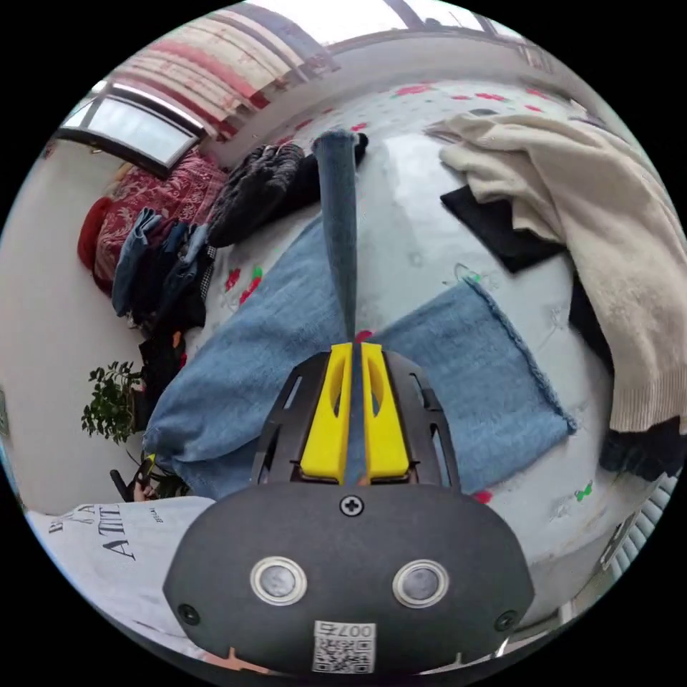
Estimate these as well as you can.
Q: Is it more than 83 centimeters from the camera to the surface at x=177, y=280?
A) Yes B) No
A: B
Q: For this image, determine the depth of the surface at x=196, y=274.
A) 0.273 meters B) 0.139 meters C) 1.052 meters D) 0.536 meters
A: D
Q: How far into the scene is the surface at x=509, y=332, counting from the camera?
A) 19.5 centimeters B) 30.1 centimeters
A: A
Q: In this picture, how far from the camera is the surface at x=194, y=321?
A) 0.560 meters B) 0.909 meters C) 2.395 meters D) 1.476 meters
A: A
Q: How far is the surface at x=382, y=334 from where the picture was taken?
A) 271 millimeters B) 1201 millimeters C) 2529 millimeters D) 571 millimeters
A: A
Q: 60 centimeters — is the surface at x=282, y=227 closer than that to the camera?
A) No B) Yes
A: B
